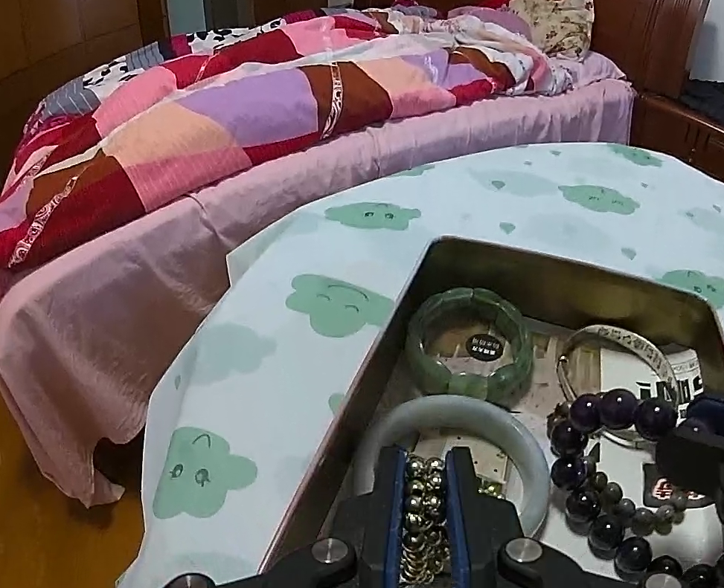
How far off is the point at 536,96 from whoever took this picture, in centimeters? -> 116.9 cm
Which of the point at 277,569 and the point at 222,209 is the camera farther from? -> the point at 222,209
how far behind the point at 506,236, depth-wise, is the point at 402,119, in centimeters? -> 65.9 cm
